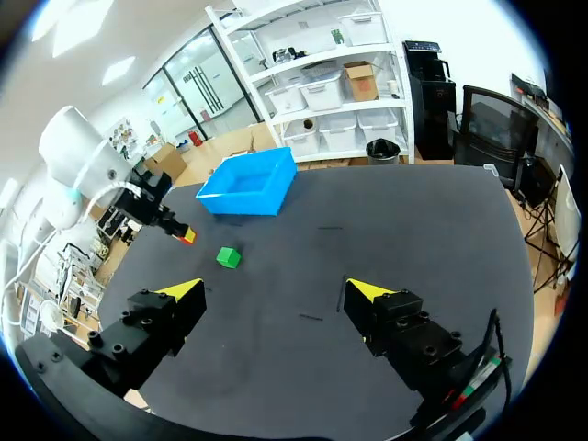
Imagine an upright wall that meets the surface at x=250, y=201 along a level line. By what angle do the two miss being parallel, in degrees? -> 2°
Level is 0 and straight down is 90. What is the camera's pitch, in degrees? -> 45°
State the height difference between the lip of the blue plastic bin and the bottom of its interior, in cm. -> 7 cm
